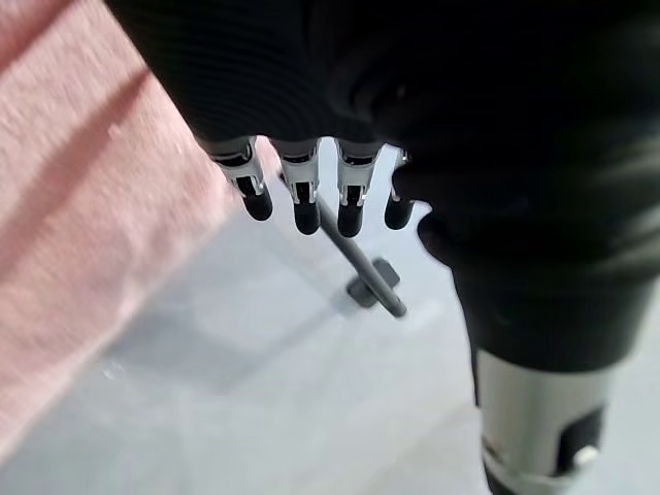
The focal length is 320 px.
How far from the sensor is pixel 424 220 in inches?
2.98

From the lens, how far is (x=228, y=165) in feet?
0.42

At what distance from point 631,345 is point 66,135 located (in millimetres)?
231

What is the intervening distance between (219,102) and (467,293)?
7.5cm

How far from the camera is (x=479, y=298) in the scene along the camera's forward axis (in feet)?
0.21

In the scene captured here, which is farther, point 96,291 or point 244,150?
point 96,291

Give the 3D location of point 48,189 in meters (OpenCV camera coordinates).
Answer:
(-0.153, -0.041, 0.170)

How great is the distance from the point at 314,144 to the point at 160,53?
0.07m

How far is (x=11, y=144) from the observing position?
150 millimetres

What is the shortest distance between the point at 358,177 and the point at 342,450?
88.7 centimetres

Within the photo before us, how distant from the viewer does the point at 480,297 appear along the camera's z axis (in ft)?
0.21

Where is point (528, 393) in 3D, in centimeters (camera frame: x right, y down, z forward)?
(3.8, 2.5, 6.4)

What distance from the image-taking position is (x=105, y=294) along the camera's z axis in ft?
0.71

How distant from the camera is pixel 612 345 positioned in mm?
58

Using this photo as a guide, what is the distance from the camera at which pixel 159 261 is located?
226mm

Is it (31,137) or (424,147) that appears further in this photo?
(31,137)

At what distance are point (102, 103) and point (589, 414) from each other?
0.728ft

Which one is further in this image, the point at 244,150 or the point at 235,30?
the point at 244,150

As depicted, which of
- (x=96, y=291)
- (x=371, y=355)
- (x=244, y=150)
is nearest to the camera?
(x=244, y=150)

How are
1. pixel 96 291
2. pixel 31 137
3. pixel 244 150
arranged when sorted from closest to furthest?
pixel 244 150 < pixel 31 137 < pixel 96 291

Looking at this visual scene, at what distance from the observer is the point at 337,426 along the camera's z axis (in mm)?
763

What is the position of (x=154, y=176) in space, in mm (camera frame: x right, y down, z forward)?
(-106, -52, 187)
